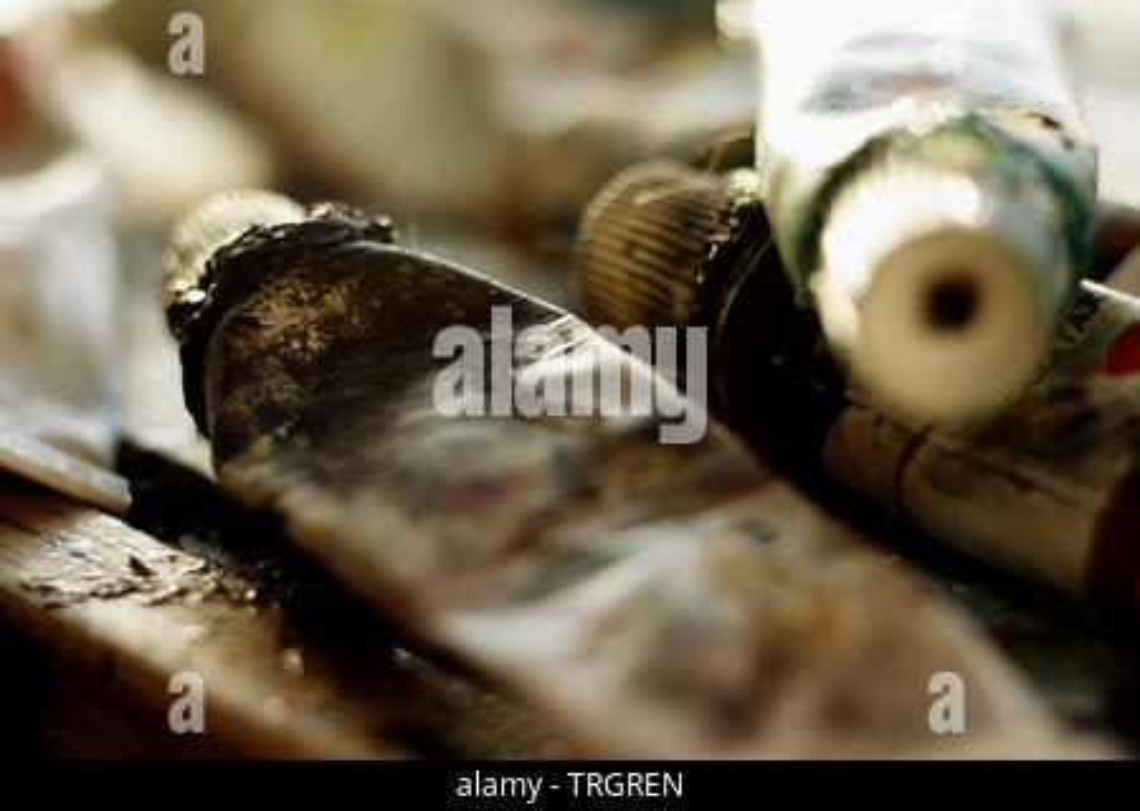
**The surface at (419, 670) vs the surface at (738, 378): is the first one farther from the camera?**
Nope.

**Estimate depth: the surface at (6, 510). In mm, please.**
156 millimetres.

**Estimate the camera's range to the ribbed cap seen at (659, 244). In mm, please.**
176 millimetres.

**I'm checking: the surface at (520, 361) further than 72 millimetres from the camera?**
Yep.

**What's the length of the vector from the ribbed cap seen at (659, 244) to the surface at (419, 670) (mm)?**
56 millimetres.

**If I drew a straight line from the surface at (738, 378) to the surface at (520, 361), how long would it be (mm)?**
26 millimetres.

